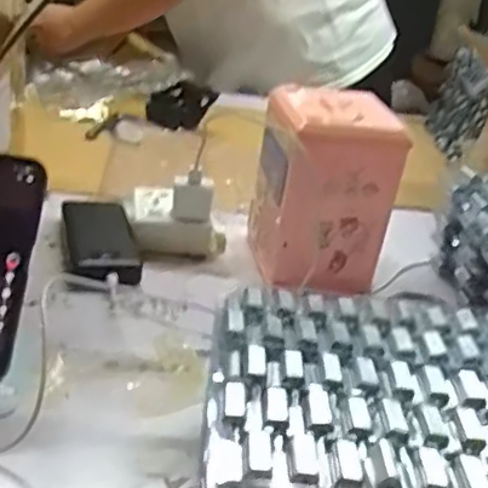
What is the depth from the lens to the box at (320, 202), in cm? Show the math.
Edge pixels: (329, 88), (329, 293)
Actual size across the view ≈ 22.1 cm
Size in the image = 293 − 88 = 205 px
Focal length ≈ 700 px
Distance = focal length × actual size / size in the image = 700 × 22.1 / 205 = 75.5 cm
